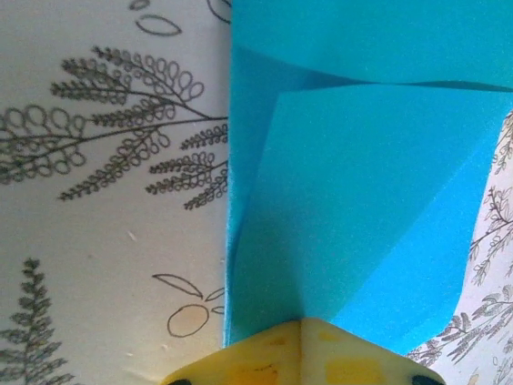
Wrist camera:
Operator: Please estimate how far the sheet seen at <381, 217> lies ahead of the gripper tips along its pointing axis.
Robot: Approx. 1.4 cm.
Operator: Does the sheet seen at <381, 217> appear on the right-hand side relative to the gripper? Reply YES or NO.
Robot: YES.
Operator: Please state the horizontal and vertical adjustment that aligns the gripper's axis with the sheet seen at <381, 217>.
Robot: Right 2.1 cm / up 2.9 cm.
